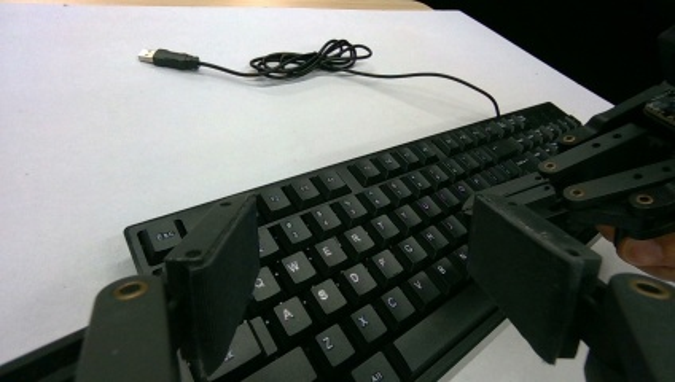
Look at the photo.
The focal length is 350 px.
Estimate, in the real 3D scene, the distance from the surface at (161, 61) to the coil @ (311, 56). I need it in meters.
Straight line: 0.13 m.
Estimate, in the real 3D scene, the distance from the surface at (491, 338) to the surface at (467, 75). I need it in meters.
Straight line: 0.34 m.
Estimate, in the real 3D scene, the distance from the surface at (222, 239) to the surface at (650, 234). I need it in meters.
Straight line: 0.17 m.
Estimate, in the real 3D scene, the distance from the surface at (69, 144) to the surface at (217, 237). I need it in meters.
Straight line: 0.19 m.
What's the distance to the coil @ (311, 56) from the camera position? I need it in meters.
Maybe 0.33 m.
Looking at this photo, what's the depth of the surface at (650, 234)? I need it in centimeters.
I'd estimate 14 cm.
